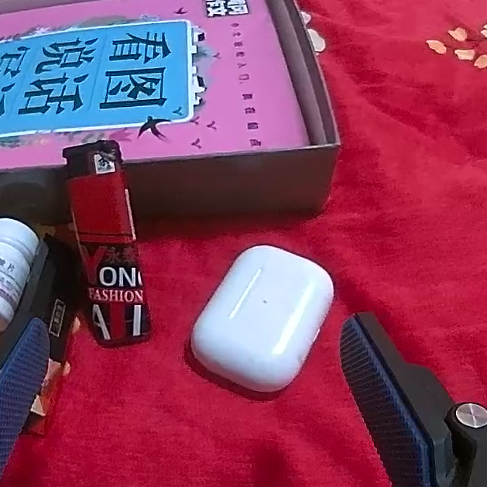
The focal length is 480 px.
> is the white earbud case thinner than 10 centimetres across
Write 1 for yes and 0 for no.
1
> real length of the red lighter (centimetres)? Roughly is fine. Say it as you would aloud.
eight centimetres
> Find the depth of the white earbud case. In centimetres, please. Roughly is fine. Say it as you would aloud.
seventeen centimetres
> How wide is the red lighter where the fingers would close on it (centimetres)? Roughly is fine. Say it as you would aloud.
two centimetres
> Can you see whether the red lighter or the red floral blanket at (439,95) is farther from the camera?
the red floral blanket
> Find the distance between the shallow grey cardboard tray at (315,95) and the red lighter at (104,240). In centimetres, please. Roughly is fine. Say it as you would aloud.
thirteen centimetres
